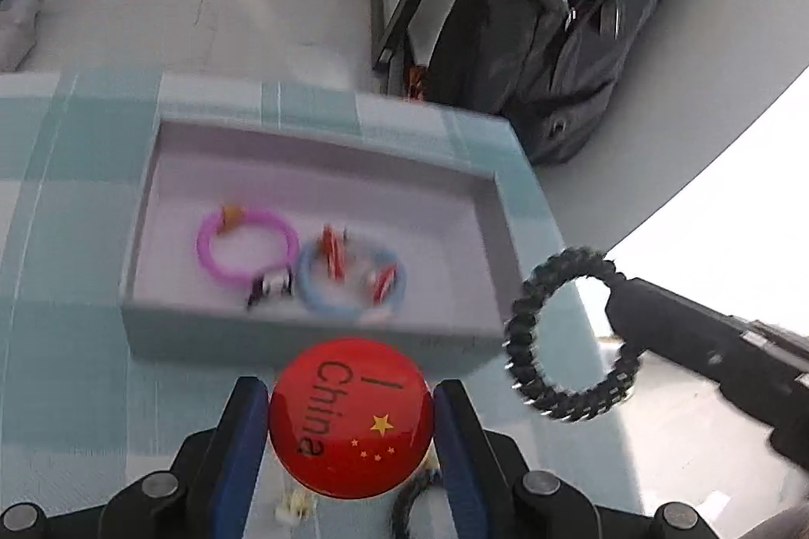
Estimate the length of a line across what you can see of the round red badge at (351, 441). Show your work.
True span: about 4.2 cm
Opposite edges: (351, 338), (351, 500)
Span in the image = 500 - 338 = 162 px
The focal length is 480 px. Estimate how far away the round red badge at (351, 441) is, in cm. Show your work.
Depth = focal length * true span / span in the image = 480 * 4.2 / 162 = 12.4 cm
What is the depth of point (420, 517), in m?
0.21
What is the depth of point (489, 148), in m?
0.37
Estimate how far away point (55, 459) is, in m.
0.17
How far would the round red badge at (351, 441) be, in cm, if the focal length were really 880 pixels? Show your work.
Depth = focal length * true span / span in the image = 880 * 4.2 / 162 = 22.8 cm
